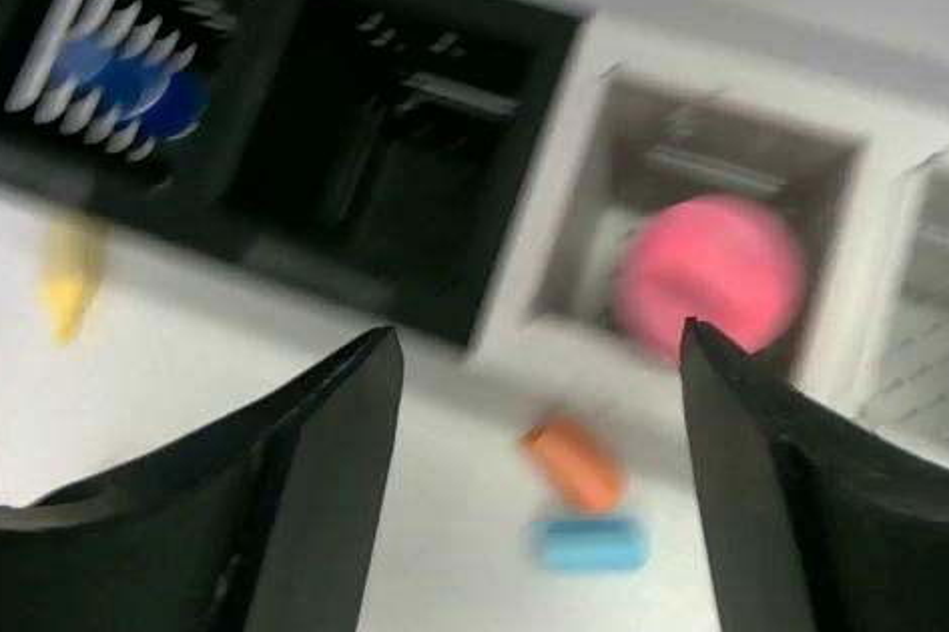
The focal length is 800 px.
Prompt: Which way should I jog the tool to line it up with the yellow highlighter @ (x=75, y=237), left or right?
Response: left

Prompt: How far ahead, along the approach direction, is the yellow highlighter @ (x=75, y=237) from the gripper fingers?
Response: about 152 mm

